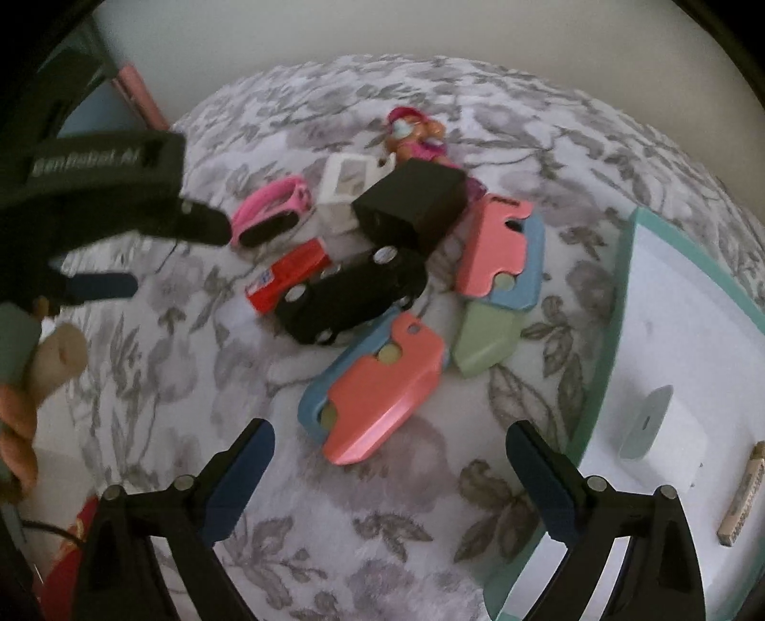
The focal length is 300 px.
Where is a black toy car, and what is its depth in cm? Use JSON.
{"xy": [357, 290], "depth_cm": 13.1}
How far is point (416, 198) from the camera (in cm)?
12.8
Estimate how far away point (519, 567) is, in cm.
7.9
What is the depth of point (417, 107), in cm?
22.4
